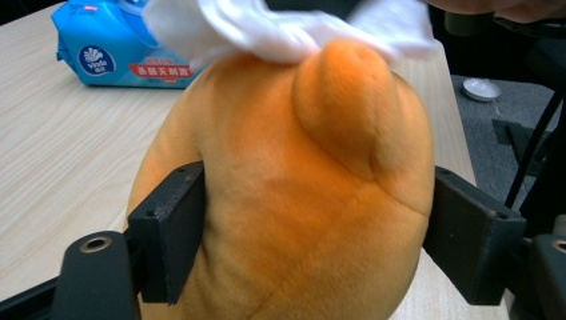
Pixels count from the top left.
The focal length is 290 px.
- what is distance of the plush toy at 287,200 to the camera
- Its depth is about 70 mm.
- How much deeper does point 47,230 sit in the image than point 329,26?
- Estimated 92 mm.
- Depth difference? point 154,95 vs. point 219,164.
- 202 mm.
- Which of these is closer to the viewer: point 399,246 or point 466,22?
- Going with point 399,246.
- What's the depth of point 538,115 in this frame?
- It's 1280 mm away.
